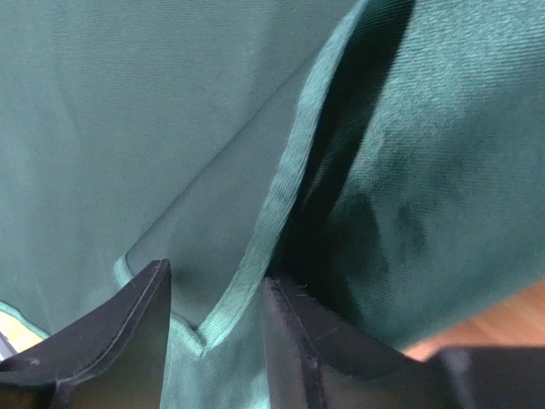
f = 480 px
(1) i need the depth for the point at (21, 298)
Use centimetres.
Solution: 29.7 cm.
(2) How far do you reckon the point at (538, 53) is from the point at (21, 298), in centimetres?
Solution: 30.8 cm.
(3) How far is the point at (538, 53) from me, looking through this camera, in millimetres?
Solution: 91 mm.
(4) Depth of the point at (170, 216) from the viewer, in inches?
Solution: 6.8 in.
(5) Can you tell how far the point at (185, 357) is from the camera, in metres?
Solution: 0.189 m.
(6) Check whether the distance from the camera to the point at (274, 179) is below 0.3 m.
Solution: Yes.
